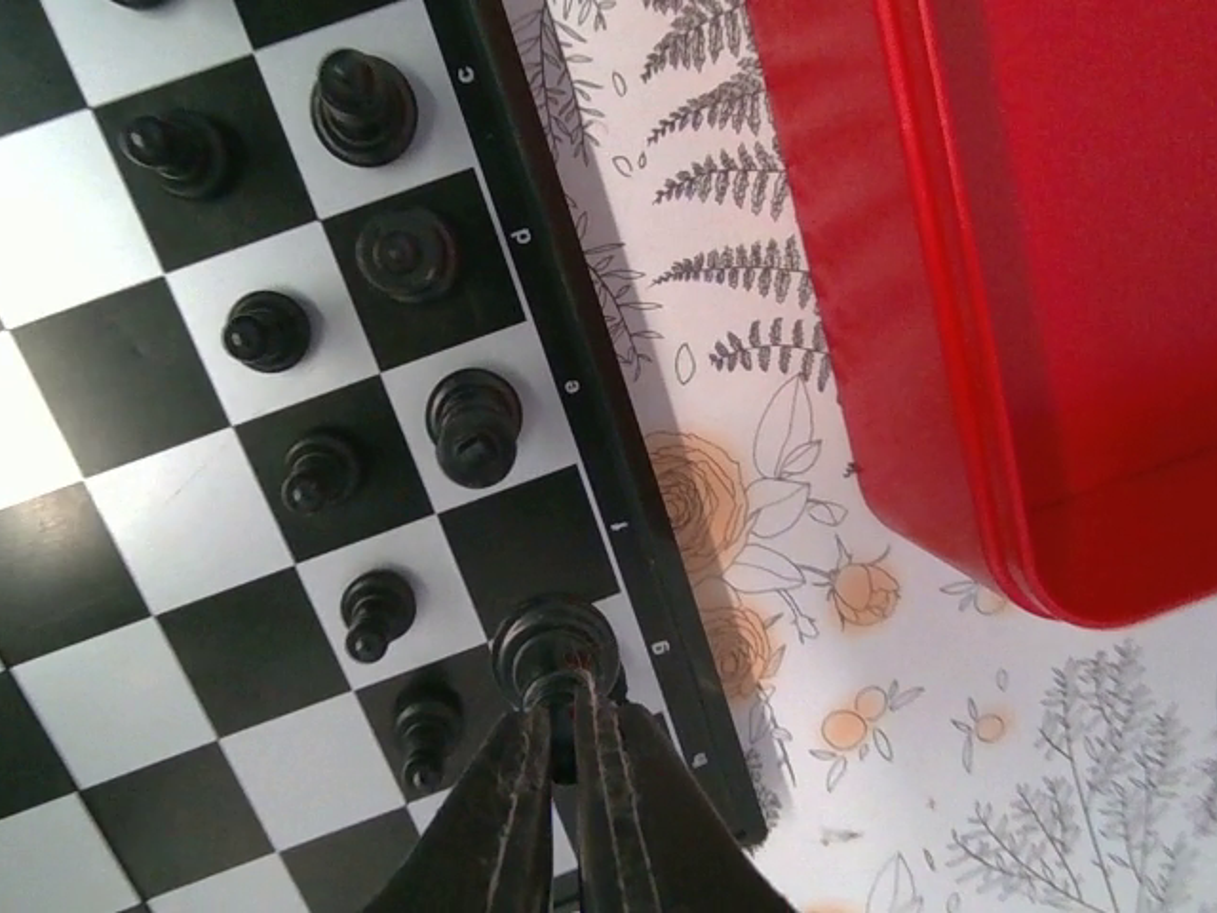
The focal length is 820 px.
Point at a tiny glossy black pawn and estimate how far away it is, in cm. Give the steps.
Pixel: (267, 333)
Edge pixels: (230, 312), (306, 350)
Size in pixels = √((306 − 230)² + (350 − 312)²) = 85 px
Real size ≈ 1.5 cm
Distance from the camera = focal length × real size ÷ size in pixels = 820 × 1.5 ÷ 85 = 14.5 cm
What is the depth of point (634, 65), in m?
0.173
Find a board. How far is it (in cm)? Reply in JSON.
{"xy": [77, 727], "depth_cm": 17.4}
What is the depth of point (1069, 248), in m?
0.191
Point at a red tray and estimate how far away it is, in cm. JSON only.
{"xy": [1079, 162], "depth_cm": 18.7}
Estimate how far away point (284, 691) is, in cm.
17.8
